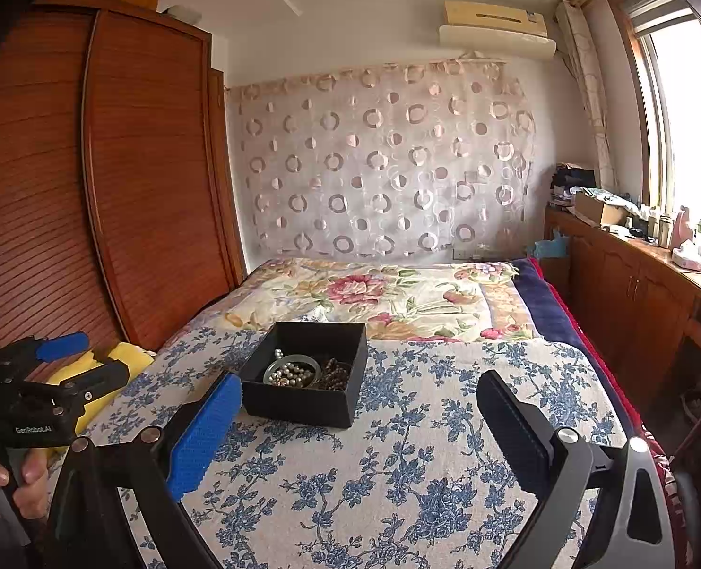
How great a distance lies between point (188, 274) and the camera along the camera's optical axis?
3.762ft

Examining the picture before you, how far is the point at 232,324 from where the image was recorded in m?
0.983

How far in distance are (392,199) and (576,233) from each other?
1316 millimetres

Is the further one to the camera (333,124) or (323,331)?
(333,124)

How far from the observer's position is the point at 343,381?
1.046 ft

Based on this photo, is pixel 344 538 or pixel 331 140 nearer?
pixel 344 538

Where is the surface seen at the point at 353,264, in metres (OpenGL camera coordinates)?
(0.017, 0.106, -1.558)

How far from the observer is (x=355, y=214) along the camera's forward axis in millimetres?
2157

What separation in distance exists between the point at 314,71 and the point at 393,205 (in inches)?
49.28

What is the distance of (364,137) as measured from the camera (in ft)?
6.284

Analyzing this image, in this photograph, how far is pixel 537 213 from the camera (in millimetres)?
1822

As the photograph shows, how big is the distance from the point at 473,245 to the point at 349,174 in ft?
3.469

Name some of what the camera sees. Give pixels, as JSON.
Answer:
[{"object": "wooden wardrobe", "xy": [101, 178]}]

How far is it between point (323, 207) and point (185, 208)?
1222 mm

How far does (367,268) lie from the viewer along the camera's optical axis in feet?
4.892

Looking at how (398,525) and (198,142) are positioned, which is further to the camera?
(198,142)

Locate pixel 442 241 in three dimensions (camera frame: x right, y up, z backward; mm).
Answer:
(689, 329, -2096)

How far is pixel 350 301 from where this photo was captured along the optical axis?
47.02 inches
